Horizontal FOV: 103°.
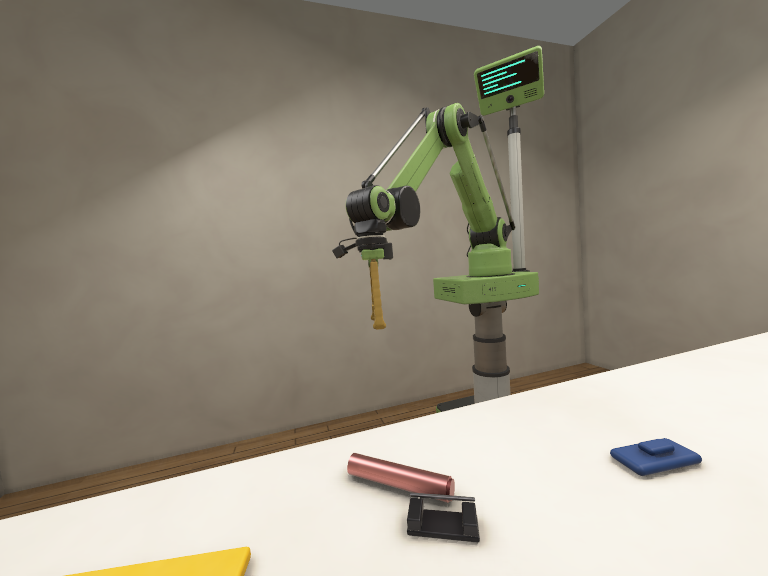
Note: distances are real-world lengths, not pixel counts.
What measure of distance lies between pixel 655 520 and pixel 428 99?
8.081ft

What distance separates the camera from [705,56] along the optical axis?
70.78 inches

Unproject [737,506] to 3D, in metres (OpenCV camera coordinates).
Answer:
(0.353, 0.218, 0.307)

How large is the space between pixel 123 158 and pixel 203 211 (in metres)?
0.463

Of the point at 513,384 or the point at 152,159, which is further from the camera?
the point at 513,384

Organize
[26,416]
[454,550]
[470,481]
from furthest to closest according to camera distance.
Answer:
[26,416], [470,481], [454,550]

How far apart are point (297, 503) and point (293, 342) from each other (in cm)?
169.9

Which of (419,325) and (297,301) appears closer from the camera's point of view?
(297,301)

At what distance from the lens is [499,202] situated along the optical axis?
2407 mm

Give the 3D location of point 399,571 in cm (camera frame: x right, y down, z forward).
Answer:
(1.4, 25.0, 27.0)

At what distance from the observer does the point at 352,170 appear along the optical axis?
2.053 meters

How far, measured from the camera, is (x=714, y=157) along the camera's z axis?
1805 millimetres

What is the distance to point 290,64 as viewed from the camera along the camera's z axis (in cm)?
190.9

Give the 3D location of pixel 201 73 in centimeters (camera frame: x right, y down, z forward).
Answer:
(-105.2, -123.6, 176.9)

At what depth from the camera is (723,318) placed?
1839mm

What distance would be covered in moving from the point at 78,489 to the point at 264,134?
7.111 feet

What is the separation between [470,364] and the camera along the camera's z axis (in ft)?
7.844

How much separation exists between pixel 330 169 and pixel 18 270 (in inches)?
67.73

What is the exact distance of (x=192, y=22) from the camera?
5.726ft

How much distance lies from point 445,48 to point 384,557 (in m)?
2.800

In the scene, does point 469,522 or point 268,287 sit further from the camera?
point 268,287

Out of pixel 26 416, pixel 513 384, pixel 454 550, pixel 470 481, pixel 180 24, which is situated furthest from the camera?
pixel 513 384

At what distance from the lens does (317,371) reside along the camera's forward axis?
2040mm
